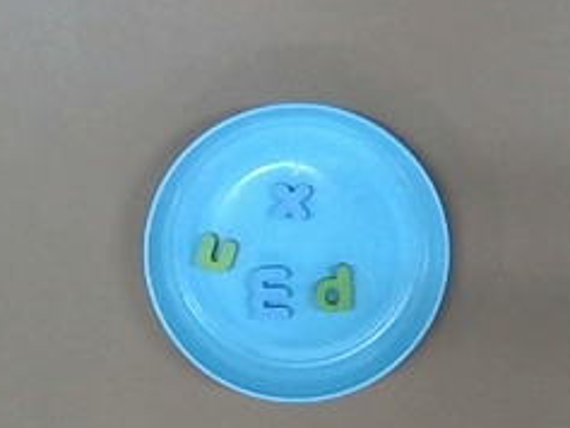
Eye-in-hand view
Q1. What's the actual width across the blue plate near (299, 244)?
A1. about 199 millimeters

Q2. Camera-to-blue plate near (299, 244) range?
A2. about 630 millimeters

